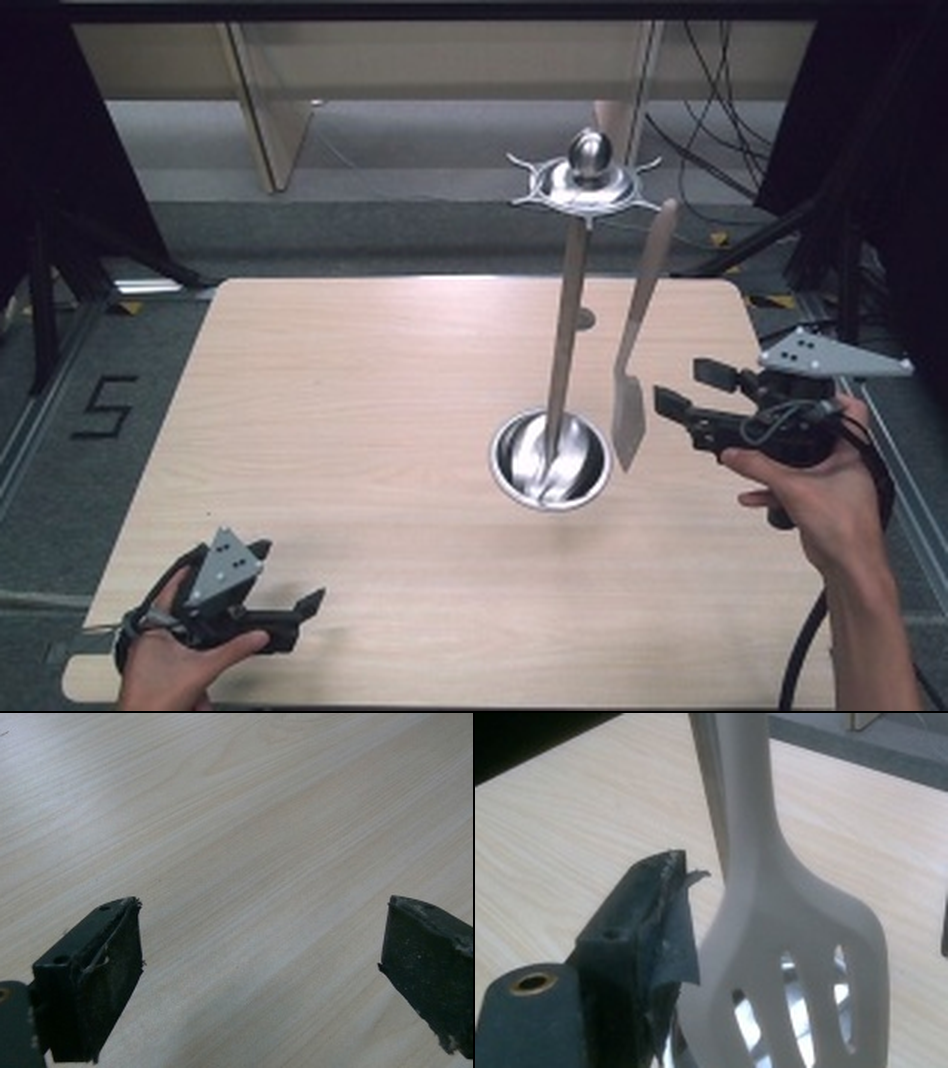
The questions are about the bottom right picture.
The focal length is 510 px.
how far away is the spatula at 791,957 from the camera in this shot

16.7 centimetres.

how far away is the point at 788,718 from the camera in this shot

205.5 centimetres.

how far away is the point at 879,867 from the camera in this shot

43.2 centimetres.

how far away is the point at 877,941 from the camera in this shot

17.0 centimetres.

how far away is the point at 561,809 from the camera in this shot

57.0 centimetres.

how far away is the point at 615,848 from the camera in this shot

50.5 centimetres.

